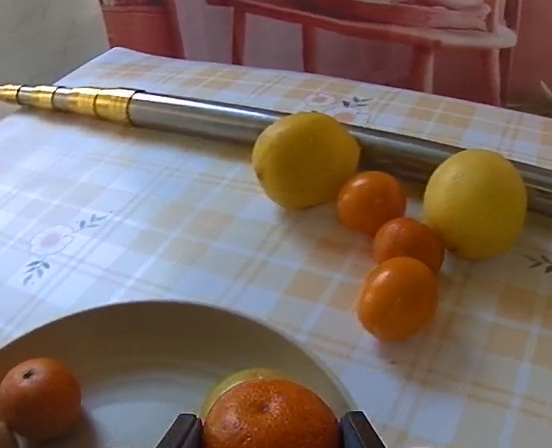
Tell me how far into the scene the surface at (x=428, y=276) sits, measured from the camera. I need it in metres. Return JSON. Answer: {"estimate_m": 0.265}
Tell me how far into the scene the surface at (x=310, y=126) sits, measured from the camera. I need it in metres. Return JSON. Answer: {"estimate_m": 0.340}
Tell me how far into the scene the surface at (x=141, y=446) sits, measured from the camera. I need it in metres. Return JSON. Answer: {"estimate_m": 0.234}
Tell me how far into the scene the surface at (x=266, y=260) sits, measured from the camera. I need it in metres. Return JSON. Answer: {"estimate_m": 0.329}
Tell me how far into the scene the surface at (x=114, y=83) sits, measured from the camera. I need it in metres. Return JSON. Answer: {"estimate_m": 0.566}
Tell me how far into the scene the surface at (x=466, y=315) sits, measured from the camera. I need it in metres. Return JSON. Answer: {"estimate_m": 0.282}
